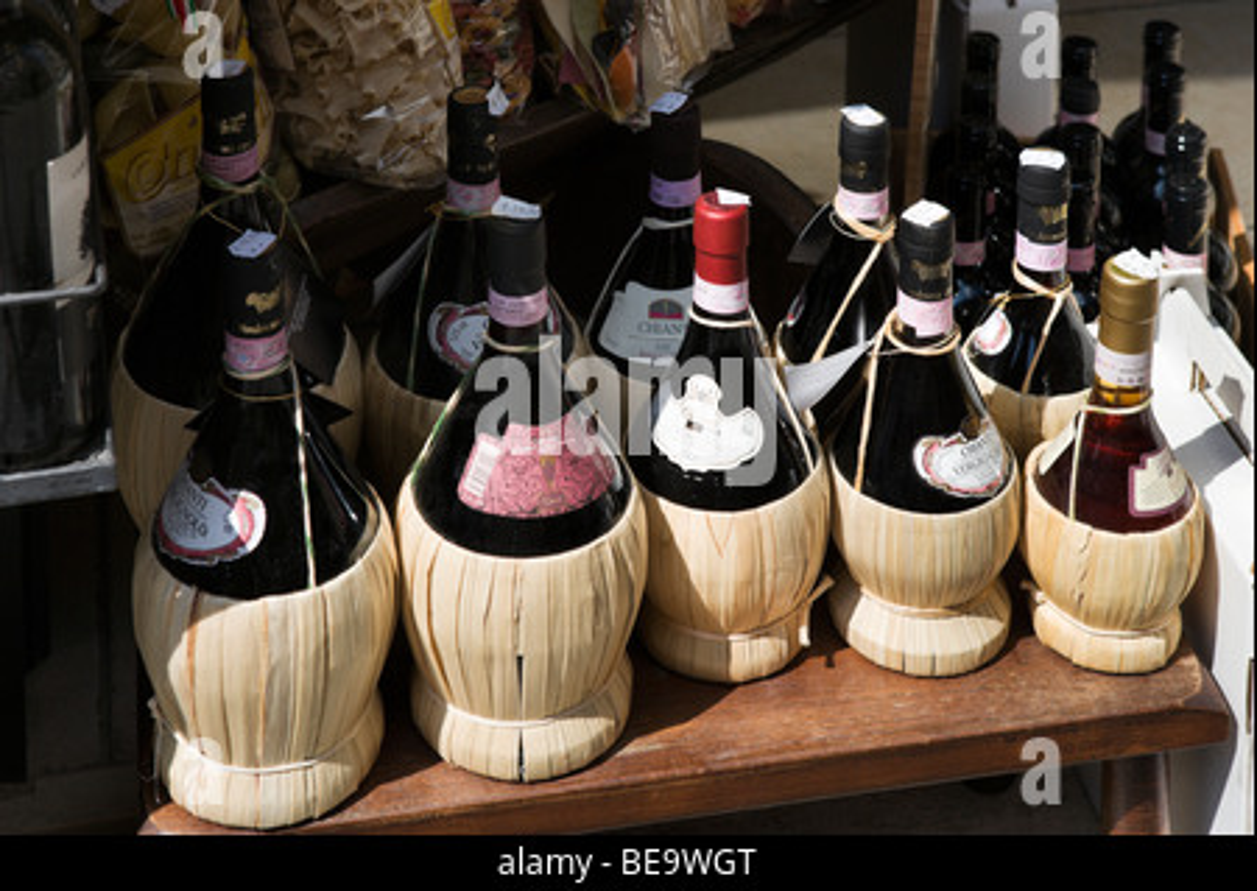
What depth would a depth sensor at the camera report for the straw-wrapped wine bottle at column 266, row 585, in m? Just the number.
1.58

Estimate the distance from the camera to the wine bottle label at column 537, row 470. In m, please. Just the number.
1.61

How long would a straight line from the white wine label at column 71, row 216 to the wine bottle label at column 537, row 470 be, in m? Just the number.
0.31

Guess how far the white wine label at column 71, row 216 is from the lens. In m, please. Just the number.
1.47

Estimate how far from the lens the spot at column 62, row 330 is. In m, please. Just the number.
1.51

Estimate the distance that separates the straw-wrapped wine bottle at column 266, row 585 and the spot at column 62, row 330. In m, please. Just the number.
0.19

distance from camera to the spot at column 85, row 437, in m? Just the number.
1.53

